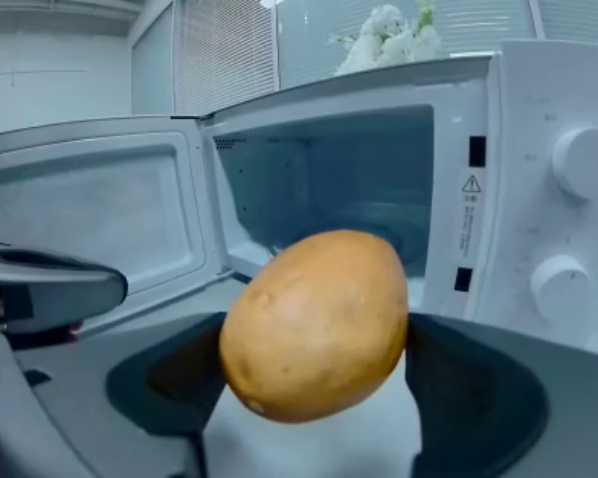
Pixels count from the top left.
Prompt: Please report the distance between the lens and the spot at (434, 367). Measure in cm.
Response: Around 6.5 cm.

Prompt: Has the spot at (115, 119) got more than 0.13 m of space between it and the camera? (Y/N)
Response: Y

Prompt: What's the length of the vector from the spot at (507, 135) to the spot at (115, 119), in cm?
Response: It comes to 36.2 cm.

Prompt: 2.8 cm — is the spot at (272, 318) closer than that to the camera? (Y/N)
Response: N

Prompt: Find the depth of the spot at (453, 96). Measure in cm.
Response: It's about 12.2 cm away.

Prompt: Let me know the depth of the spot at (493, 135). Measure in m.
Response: 0.110 m or so.

